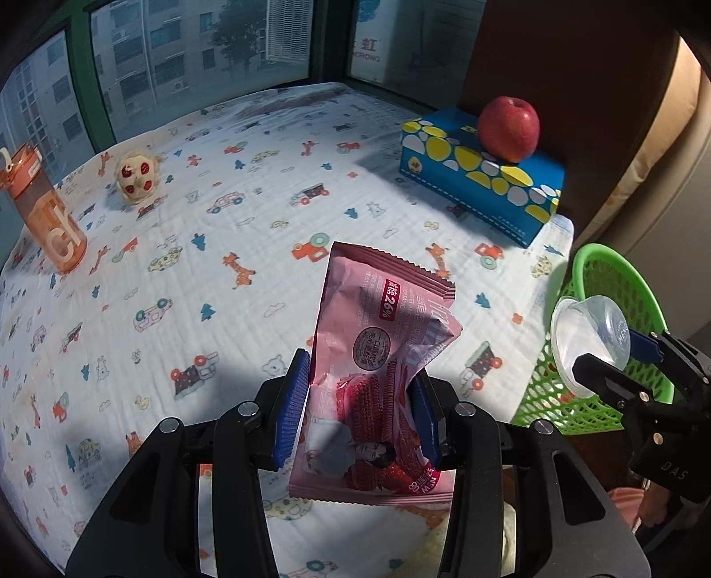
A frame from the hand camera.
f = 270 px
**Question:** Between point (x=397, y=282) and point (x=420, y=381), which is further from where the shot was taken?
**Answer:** Point (x=397, y=282)

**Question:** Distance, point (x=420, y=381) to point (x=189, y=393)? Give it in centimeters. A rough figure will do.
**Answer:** Around 20 cm

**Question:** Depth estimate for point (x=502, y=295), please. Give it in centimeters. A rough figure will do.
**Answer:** Around 27 cm

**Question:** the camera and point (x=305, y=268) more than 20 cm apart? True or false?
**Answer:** True

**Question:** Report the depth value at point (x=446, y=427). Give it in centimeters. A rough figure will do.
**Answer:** Around 7 cm

